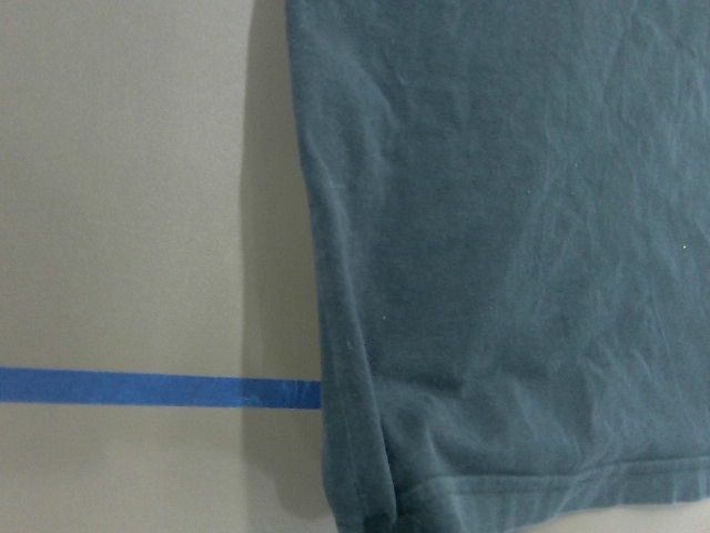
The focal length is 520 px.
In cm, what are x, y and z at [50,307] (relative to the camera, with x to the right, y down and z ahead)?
(-8.9, 1.1, 15.1)

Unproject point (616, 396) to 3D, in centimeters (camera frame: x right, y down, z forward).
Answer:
(12.2, 6.0, 24.1)

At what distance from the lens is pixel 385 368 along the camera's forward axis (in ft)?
0.631

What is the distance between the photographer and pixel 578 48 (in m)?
0.249

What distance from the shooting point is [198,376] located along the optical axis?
0.549 feet

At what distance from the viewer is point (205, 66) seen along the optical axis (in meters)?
0.174

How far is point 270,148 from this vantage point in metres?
0.182

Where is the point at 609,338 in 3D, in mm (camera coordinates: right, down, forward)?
(120, 32, 244)

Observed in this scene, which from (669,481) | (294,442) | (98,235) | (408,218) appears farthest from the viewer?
(669,481)

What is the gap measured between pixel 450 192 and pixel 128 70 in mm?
125

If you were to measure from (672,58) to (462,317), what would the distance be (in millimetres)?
199

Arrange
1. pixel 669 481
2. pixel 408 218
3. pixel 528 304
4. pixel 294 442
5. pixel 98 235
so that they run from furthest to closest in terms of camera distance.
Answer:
pixel 669 481, pixel 528 304, pixel 408 218, pixel 294 442, pixel 98 235

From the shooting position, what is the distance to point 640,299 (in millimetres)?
255

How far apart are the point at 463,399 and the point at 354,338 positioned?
0.055 m

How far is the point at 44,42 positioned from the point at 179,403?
0.117 m

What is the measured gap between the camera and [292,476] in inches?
7.01

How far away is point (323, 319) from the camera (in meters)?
0.185

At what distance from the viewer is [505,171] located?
22.4 centimetres

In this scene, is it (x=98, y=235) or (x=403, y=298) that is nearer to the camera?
(x=98, y=235)

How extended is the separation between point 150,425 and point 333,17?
0.158 meters

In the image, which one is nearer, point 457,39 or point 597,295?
point 457,39
